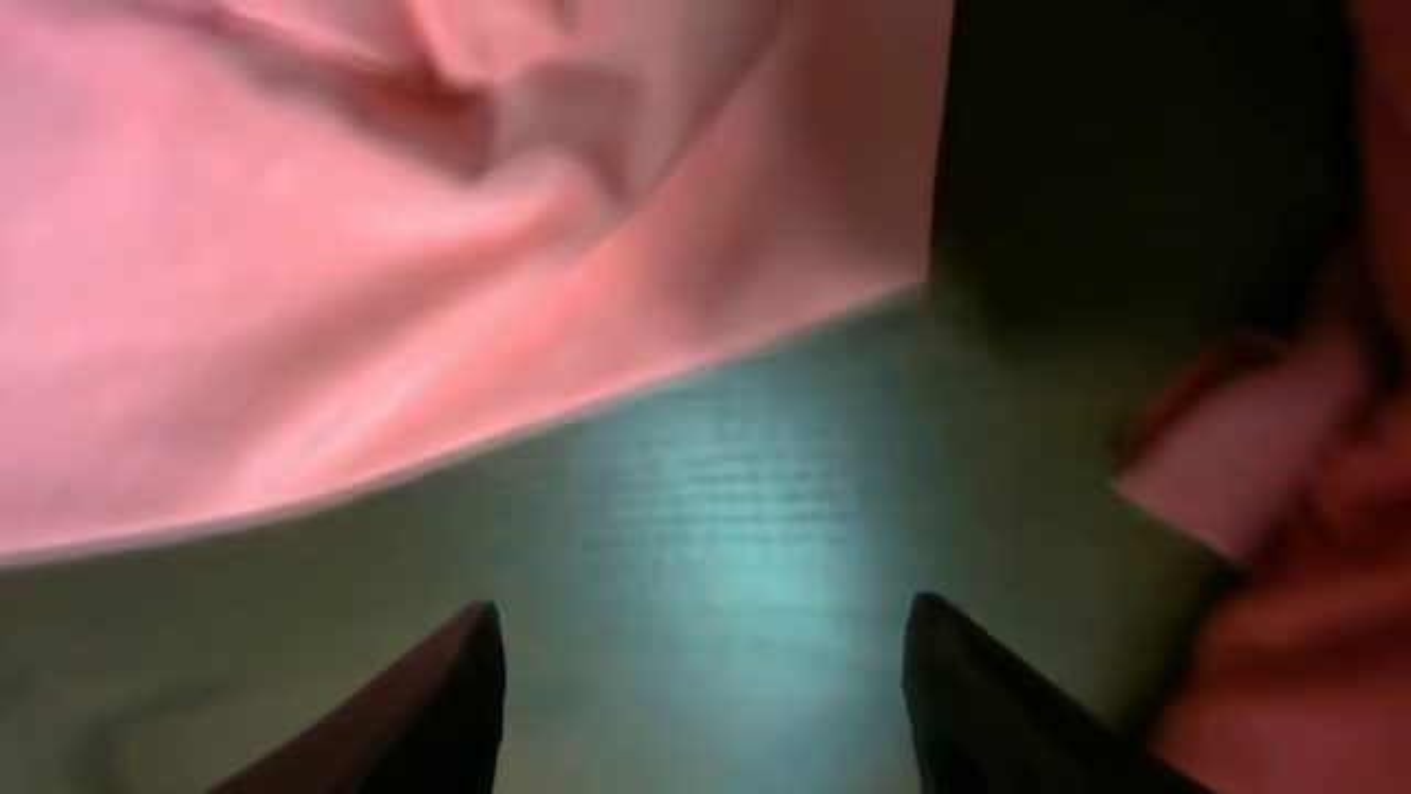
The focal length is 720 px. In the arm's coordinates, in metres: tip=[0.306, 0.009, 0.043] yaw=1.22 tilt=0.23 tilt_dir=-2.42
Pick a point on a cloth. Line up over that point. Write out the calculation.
Cloth: at (1275, 466)
Spot straight below the gripper: (754, 477)
Gap right in the picture ≈ 0.088 m
Gap up in the picture ≈ 0.014 m
Picture right, in the arm's axes = (cos(yaw), sin(yaw)) = (cos(1.22), sin(1.22)) = (0.344, 0.939)
Picture up, in the arm's axes = (-sin(yaw), cos(yaw)) = (-0.939, 0.344)
Move = gap right × picture right + gap up × picture up = 0.088 × (0.344, 0.939) + 0.014 × (-0.939, 0.344) = (0.017, 0.087) m
New position = tip + move = (0.306, 0.009) + (0.017, 0.087) = (0.323, 0.096) m
Distance to move = √(0.017² + 0.087²) = 0.089 m
Already lined up (within 0.02 m)? 0.089 ≥ 0.02, so no
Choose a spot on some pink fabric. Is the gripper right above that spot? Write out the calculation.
Pink fabric: at (393, 221)
Spot straight below the gripper: (754, 477)
Gap right in the picture ≈ -0.076 m
Gap up in the picture ≈ 0.050 m
Picture right, in the arm's axes = (cos(yaw), sin(yaw)) = (cos(1.22), sin(1.22)) = (0.344, 0.939)
Picture up, in the arm's axes = (-sin(yaw), cos(yaw)) = (-0.939, 0.344)
Move = gap right × picture right + gap up × picture up = -0.076 × (0.344, 0.939) + 0.050 × (-0.939, 0.344) = (-0.073, -0.054) m
New position = tip + move = (0.306, 0.009) + (-0.073, -0.054) = (0.233, -0.045) m
Distance to move = √((-0.073)² + (-0.054)²) = 0.091 m
Lined up (within 0.02 m)? 0.091 ≥ 0.02, so no
